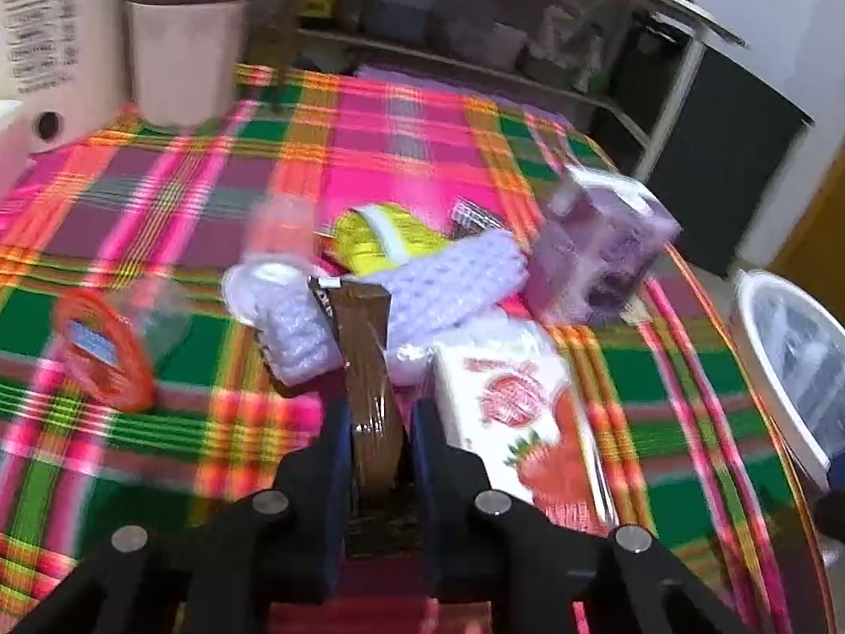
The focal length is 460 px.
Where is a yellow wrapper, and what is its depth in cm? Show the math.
Position in the image: (385, 239)
Endpoints: (332, 249), (425, 224)
Size in the image = sqrt((425 - 332)**2 + (249 - 224)**2) = 96 px
Physical size ~ 4.4 cm
Distance = focal length * physical size / size in the image = 460 * 4.4 / 96 = 21.1 cm
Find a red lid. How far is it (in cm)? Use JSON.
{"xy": [107, 348], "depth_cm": 12.9}
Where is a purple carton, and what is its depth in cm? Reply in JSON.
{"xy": [600, 250], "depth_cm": 18.5}
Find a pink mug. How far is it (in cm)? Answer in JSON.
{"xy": [190, 32], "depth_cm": 23.9}
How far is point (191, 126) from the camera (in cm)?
29.3
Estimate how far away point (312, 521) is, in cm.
7.5
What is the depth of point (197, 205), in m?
0.232
